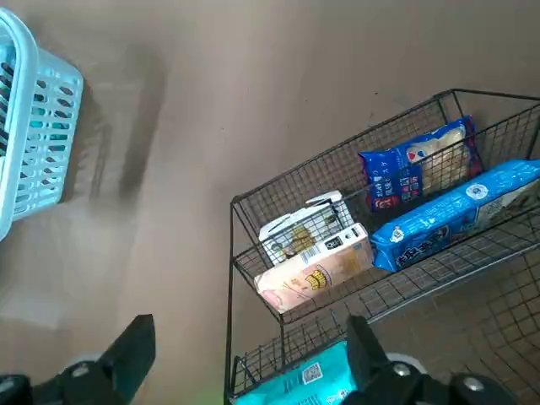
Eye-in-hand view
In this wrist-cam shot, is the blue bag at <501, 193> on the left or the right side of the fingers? right
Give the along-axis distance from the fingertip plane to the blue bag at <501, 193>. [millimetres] 231
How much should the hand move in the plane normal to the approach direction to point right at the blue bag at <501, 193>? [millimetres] 277 to the right, 40 up
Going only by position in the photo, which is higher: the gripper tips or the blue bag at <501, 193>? the blue bag at <501, 193>
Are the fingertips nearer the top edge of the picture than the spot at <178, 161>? no
